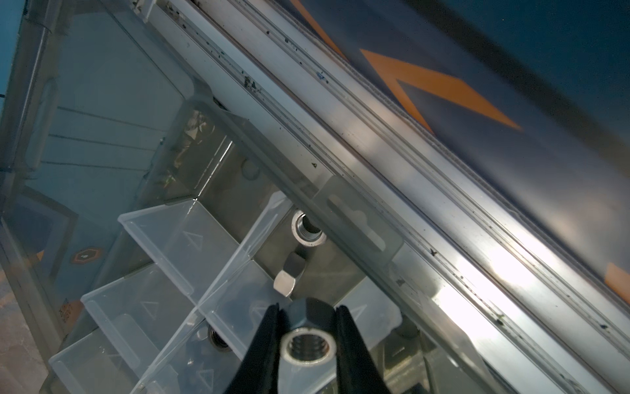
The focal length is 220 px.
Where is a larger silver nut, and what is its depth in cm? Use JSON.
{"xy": [307, 342], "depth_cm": 8.9}
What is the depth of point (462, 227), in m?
0.17
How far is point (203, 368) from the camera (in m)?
0.16
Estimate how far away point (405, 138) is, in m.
0.17
